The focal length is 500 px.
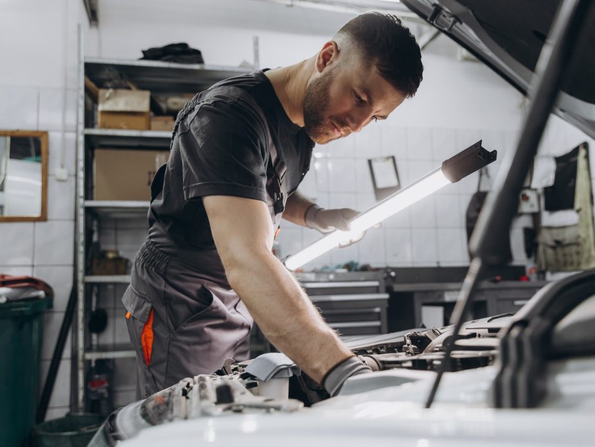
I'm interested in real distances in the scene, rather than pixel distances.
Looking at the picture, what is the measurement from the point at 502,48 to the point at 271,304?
30.2 inches

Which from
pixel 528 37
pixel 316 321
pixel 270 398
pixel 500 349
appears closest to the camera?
pixel 500 349

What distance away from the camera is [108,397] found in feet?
11.1

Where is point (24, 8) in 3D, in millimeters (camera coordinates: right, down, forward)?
(-1892, -1491, 3486)

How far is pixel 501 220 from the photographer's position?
1.37 ft

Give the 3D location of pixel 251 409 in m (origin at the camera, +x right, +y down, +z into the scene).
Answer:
(-0.05, 0.19, 0.52)

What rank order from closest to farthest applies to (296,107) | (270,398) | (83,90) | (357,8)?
(270,398)
(296,107)
(83,90)
(357,8)

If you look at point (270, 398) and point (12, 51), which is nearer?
point (270, 398)

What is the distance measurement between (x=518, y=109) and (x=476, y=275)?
478 centimetres

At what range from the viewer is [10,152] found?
337 cm

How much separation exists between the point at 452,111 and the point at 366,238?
1.47m

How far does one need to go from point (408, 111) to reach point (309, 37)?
1.07 m

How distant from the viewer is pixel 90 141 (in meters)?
3.33

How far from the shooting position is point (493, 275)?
0.44 meters

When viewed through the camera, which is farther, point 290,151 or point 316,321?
point 290,151

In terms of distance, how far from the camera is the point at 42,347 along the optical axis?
329 centimetres

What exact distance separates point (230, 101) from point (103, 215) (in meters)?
2.62

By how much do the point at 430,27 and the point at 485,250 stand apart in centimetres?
416

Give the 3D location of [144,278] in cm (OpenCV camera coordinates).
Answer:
(-45, 16, 146)

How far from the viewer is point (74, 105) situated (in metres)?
3.47

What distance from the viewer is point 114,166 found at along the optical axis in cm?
320

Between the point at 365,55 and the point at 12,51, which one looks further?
the point at 12,51

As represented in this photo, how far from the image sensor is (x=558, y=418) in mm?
356
